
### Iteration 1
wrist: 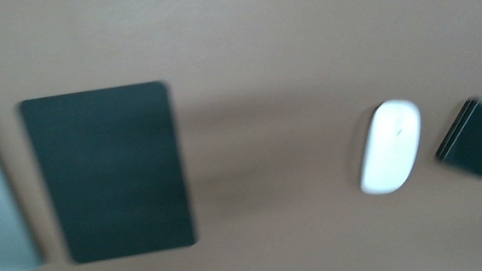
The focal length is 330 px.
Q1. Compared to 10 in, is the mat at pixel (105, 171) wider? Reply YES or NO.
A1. NO


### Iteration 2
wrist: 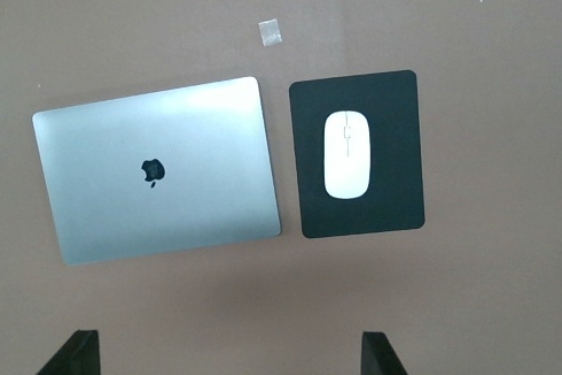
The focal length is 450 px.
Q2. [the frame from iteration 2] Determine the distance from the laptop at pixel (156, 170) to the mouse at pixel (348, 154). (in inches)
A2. ~9.9 in

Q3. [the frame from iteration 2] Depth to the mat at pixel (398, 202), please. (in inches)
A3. ~23.1 in

